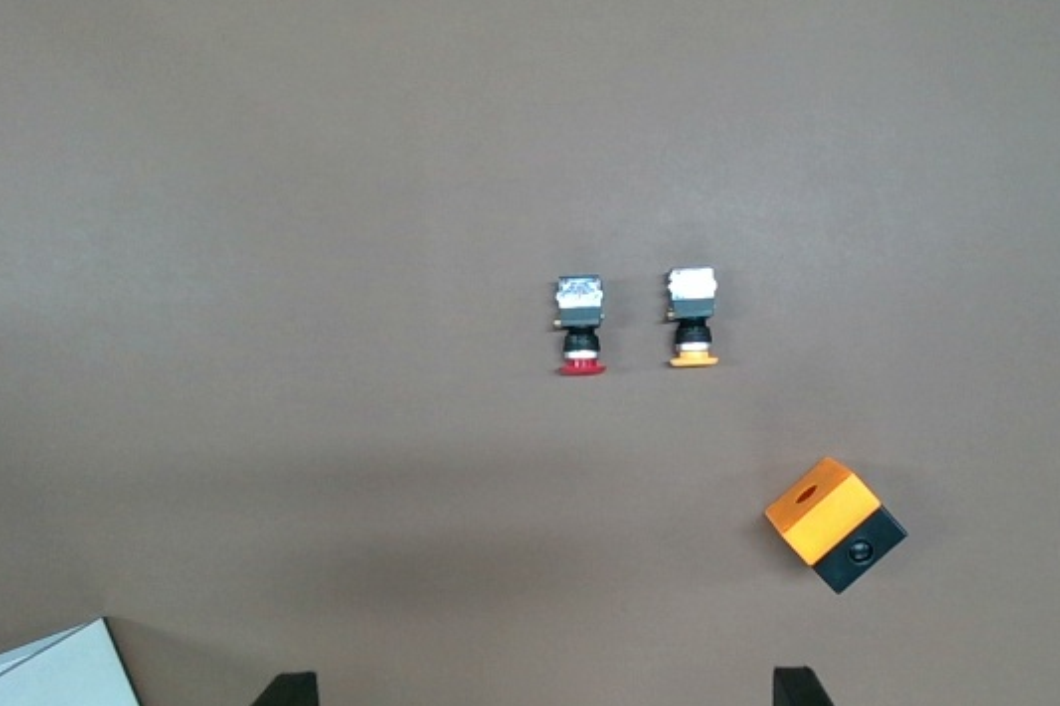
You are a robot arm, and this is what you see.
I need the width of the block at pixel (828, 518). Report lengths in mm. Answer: about 88 mm
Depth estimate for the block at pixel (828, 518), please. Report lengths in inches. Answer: about 22.6 in
